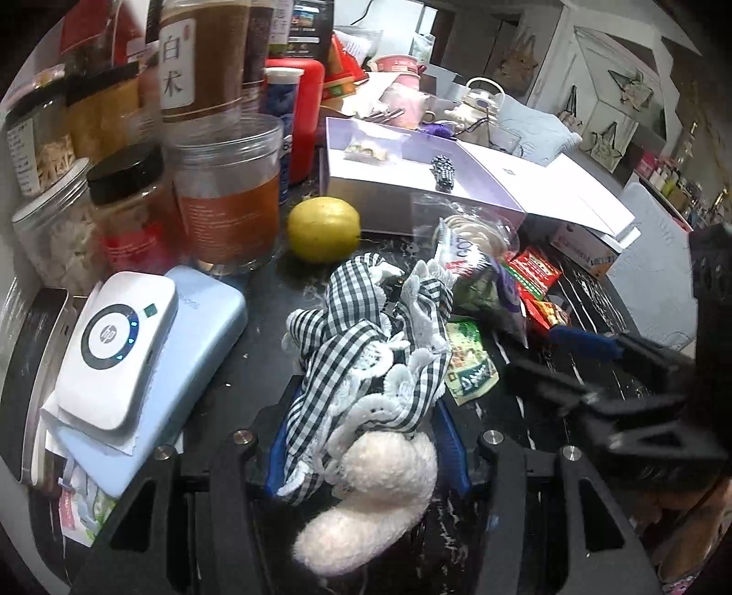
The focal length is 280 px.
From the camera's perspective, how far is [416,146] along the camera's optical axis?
1.307ft

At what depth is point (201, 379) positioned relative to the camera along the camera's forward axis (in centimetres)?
13.9

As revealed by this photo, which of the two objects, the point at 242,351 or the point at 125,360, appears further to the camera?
the point at 242,351

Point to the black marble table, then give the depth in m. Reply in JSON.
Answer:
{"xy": [256, 366], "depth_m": 0.168}

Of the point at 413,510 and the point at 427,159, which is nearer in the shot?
the point at 413,510

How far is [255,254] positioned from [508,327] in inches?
8.43

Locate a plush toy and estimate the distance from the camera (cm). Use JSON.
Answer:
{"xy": [366, 362], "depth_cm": 7.6}

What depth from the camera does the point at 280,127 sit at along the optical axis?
0.512 feet

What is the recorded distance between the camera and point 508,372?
0.20m

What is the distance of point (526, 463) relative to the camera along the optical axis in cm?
6.6

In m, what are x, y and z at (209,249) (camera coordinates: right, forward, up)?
(-0.115, 0.182, 0.045)

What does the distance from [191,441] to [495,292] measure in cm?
22.9

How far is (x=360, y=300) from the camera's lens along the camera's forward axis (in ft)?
0.31

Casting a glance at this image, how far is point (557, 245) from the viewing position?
1.189ft

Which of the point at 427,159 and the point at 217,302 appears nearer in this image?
the point at 217,302

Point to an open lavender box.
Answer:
(458, 183)

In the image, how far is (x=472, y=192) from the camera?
0.37 meters

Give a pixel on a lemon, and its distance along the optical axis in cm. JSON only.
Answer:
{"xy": [323, 229], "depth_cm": 19.7}

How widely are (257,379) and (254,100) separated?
22.1 cm

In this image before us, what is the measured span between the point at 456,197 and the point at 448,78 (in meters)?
0.65

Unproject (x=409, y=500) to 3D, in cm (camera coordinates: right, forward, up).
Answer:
(1.2, 6.3, -5.2)
